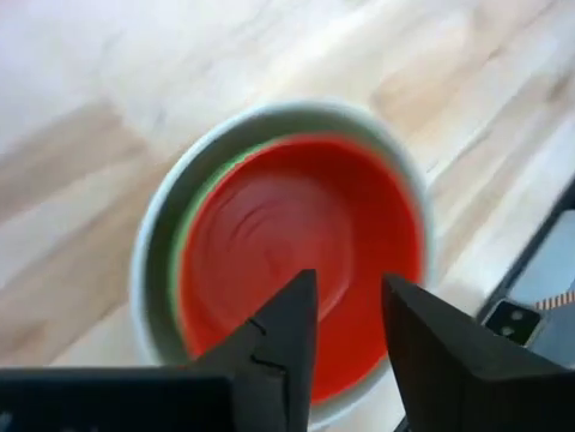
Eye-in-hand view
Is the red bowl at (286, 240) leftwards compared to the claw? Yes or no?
yes
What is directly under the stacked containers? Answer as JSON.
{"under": "light wood-grain surface"}
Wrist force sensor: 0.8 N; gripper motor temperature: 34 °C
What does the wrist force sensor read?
The wrist force sensor reads 0.8 N.
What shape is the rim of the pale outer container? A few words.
Round, like a circle.
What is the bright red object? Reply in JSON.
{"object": "bowl"}
